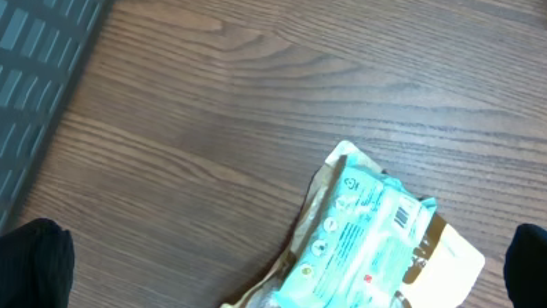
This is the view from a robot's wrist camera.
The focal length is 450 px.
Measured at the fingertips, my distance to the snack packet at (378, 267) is 267 mm.
